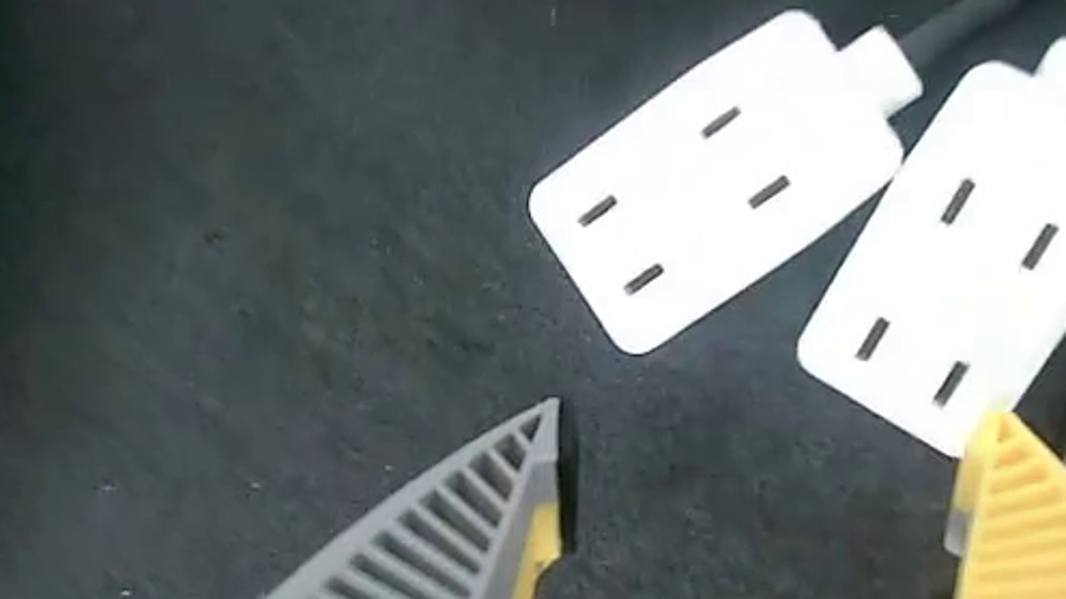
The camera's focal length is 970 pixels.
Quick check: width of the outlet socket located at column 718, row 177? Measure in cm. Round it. 3 centimeters.
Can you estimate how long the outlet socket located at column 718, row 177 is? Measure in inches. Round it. 2 inches.
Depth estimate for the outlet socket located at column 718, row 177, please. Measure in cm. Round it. 13 centimeters.
